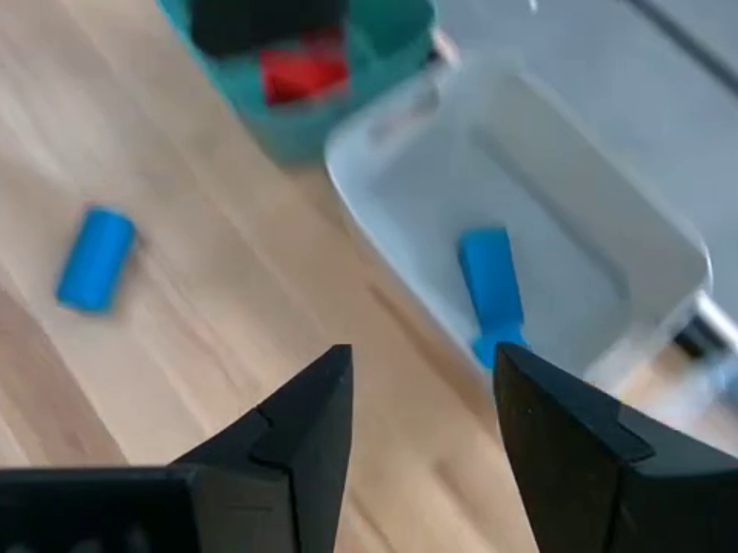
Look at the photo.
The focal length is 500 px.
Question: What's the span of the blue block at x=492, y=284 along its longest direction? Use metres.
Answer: Best guess, 0.07 m.

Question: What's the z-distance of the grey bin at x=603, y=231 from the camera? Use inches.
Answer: Approximately 13 in.

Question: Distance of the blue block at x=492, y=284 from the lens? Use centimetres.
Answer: Close to 32 cm.

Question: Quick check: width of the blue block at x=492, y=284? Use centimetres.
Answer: I'd put it at 3 cm.

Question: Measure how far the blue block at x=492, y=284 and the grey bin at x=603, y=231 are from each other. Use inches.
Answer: 3 in or so.

